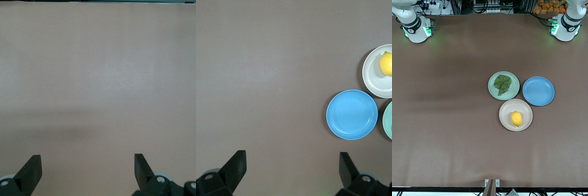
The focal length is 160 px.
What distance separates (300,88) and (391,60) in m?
0.34

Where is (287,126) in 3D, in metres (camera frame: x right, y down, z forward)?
(-0.024, 0.116, 0.650)

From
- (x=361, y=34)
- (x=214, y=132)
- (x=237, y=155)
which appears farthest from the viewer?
(x=214, y=132)

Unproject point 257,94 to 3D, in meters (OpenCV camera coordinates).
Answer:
(-0.146, -0.012, 0.646)

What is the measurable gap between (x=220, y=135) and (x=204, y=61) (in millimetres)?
307

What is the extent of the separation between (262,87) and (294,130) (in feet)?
0.72

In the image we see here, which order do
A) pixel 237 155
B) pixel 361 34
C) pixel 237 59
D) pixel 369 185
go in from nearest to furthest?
1. pixel 369 185
2. pixel 237 155
3. pixel 361 34
4. pixel 237 59

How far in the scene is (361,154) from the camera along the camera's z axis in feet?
2.08

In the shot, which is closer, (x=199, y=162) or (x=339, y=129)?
(x=339, y=129)

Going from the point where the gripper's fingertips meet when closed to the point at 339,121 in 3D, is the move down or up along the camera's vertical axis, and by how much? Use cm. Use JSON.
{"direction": "down", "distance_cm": 3.1}

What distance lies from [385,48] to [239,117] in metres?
0.63

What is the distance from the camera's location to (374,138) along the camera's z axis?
622 millimetres

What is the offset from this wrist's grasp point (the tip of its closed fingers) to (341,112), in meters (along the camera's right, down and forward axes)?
(0.189, -0.007, 0.453)

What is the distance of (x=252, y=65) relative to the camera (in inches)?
24.95

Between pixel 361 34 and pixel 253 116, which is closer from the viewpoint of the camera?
pixel 361 34

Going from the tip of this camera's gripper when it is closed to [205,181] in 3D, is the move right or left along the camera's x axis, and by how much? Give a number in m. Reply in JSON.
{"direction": "left", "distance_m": 0.055}

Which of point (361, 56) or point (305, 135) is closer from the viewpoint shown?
point (361, 56)

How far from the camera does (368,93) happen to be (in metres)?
0.60

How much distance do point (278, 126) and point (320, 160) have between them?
0.23m

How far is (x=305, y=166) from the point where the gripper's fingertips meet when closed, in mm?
550

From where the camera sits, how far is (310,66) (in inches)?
24.18

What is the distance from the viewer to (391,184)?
9.6 cm

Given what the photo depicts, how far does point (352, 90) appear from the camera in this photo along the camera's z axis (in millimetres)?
585

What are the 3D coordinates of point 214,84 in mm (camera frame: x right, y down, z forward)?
(-321, -55, 657)

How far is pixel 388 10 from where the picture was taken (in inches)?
22.23

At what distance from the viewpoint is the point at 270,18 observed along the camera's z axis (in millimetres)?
607

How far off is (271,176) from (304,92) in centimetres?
38.9
